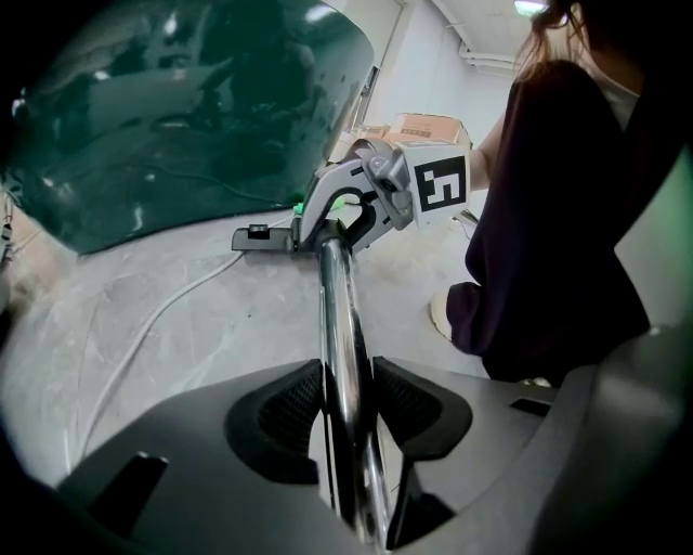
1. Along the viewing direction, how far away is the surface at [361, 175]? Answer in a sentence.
From the viewpoint of this photo, the surface at [361, 175] is 0.154 m away.
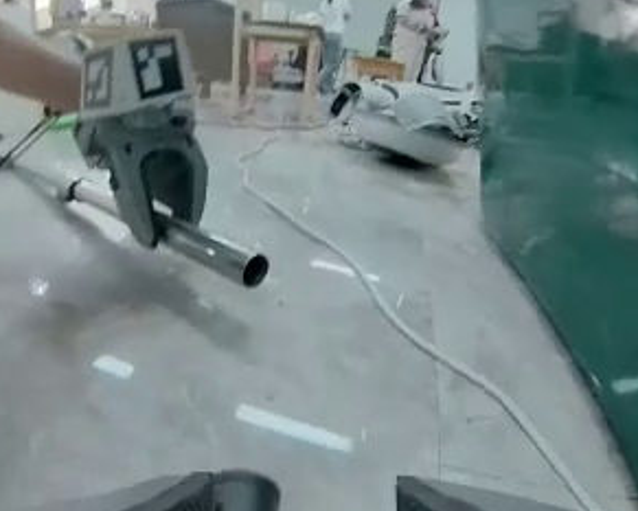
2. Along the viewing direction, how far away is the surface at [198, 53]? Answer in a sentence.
From the viewpoint of this photo, the surface at [198, 53] is 2.287 m away.
